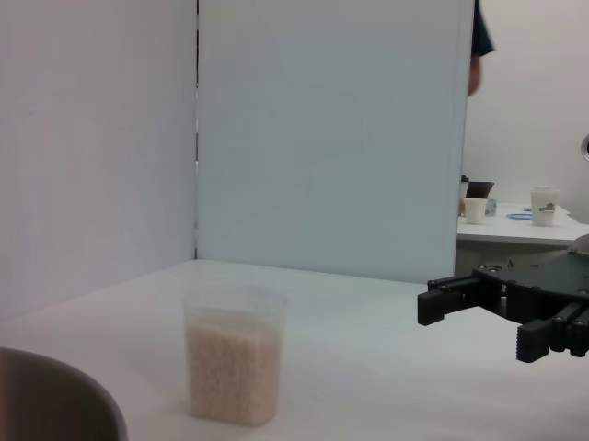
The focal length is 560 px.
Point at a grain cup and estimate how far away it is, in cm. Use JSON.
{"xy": [234, 319], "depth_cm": 34.9}
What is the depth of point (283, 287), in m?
0.73
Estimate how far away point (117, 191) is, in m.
0.70
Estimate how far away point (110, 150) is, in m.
0.69
